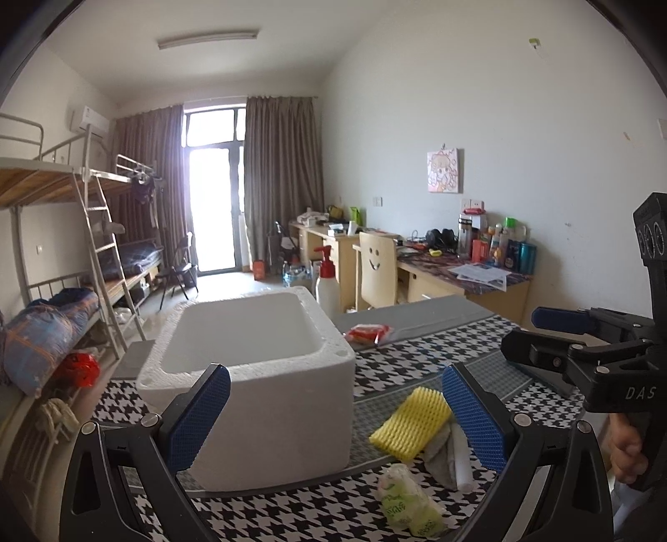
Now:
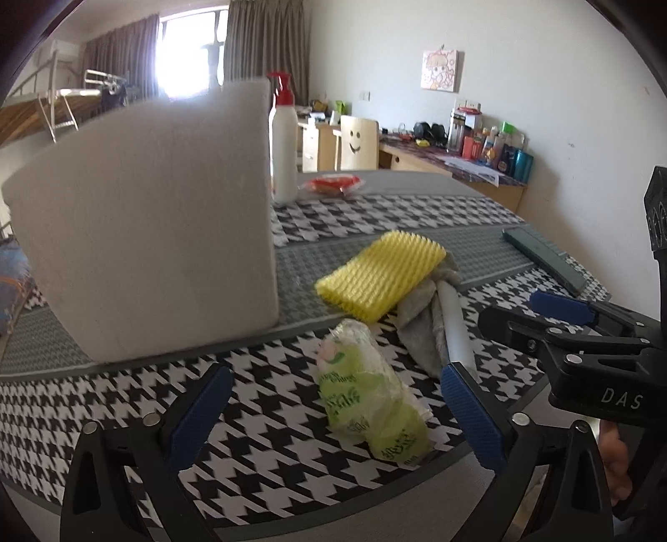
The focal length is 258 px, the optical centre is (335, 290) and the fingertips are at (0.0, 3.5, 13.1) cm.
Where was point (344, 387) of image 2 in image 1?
[396, 502]
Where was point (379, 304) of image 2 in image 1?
[413, 451]
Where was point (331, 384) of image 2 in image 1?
[388, 501]
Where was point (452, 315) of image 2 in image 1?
[460, 453]
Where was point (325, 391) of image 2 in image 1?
[385, 505]
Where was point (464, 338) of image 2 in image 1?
[466, 466]
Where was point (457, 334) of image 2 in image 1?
[462, 464]
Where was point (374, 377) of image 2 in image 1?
[412, 496]
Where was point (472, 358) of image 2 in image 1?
[471, 478]
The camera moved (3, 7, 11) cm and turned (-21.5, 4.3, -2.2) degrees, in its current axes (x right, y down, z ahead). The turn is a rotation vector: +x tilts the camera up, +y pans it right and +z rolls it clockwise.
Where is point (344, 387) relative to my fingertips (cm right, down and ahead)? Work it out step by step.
Same point in image 1: (396, 502)
Lens distortion: too large to triangulate
Depth by eye ≈ 12.8 cm
Right of the camera ≈ 0.5 cm
Down from the camera ≈ 5.0 cm
Offset = (right, down, depth) - fingertips = (0.5, 5.0, 12.8) - (0.0, 3.5, 13.1) = (0.5, 1.5, -0.3) cm
Between the fingers? maybe
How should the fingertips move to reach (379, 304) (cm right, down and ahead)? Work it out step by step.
Same point in image 1: (413, 451)
Lens distortion: too large to triangulate
Depth by eye ≈ 18.1 cm
Right of the camera = (x - centre x) · depth / focal length = (379 - 335) · 18.1 / 258 = 3.1 cm
Down from the camera = (y - centre y) · depth / focal length = (304 - 290) · 18.1 / 258 = 1.0 cm
Offset = (right, down, depth) - fingertips = (3.1, 1.0, 18.1) - (0.0, 3.5, 13.1) = (3.1, -2.5, 5.0) cm
Between the fingers? no
